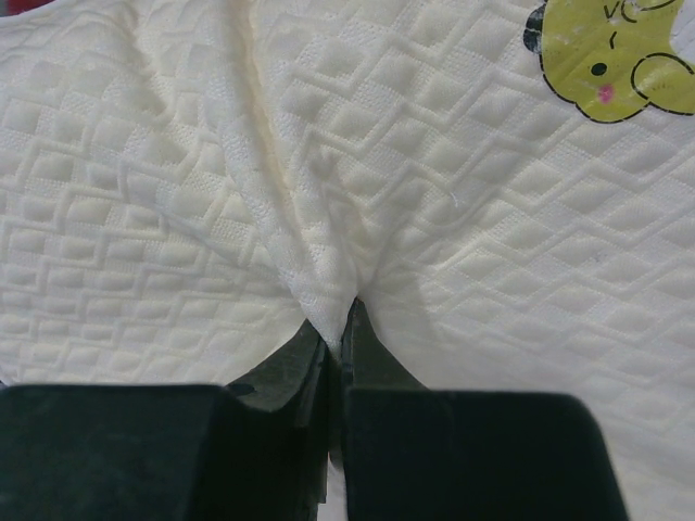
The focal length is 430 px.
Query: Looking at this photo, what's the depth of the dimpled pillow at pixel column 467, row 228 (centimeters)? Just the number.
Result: 12.6
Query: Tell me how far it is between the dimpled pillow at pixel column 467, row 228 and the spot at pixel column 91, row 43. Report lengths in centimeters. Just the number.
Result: 12.1
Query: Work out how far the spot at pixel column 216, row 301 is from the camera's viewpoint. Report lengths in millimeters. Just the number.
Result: 155
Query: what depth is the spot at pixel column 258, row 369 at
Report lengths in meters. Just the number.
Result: 0.088
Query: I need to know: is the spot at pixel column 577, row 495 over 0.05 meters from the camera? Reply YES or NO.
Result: NO
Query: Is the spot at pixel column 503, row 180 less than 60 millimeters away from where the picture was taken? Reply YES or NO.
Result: NO
